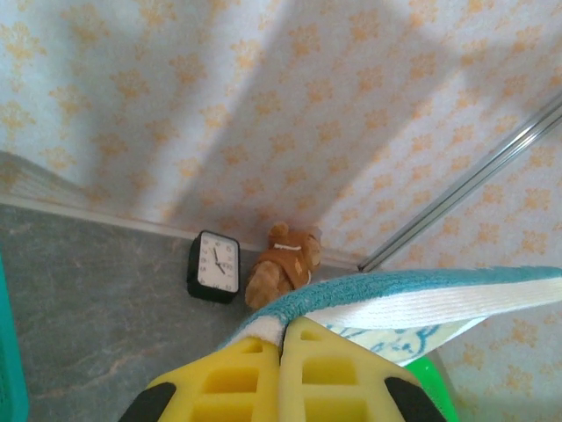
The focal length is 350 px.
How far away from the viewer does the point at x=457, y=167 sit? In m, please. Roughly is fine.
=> Close to 0.82 meters.
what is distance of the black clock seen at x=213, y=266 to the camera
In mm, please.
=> Estimated at 717 millimeters.
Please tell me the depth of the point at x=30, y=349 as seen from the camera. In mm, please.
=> It's about 485 millimeters away.
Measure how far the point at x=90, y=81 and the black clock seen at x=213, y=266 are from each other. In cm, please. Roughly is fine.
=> Straight line: 40 centimeters.
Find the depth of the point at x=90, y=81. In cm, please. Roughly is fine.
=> 52 centimeters or so.
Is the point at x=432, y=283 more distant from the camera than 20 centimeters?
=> No
